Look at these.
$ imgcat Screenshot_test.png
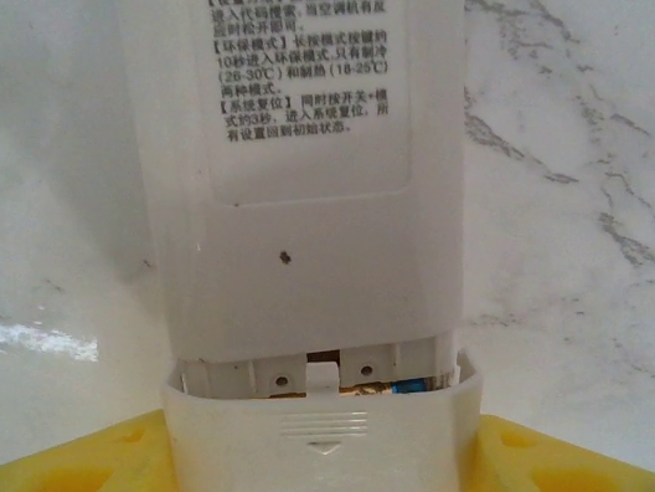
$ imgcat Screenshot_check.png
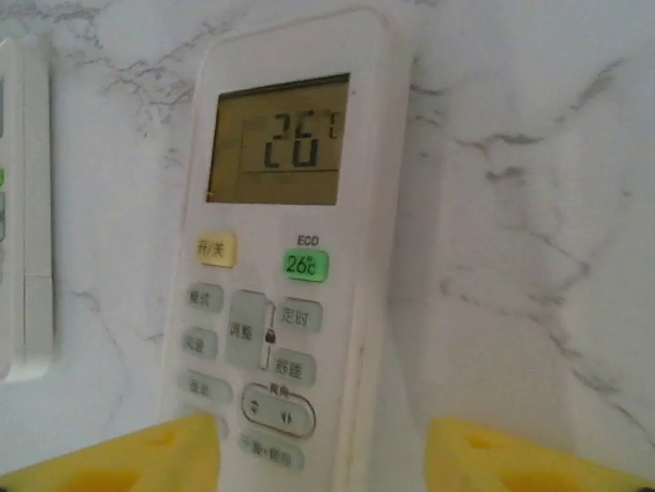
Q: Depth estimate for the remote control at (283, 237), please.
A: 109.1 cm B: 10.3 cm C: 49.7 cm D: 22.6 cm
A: B: 10.3 cm
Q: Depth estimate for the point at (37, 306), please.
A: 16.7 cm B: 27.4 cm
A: A: 16.7 cm
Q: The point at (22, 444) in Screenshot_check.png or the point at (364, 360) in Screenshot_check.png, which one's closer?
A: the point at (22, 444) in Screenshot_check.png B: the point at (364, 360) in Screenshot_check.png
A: B: the point at (364, 360) in Screenshot_check.png
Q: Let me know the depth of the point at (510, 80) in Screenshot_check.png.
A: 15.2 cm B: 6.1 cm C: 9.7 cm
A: C: 9.7 cm
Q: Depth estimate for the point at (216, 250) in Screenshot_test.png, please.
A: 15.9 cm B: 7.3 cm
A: B: 7.3 cm
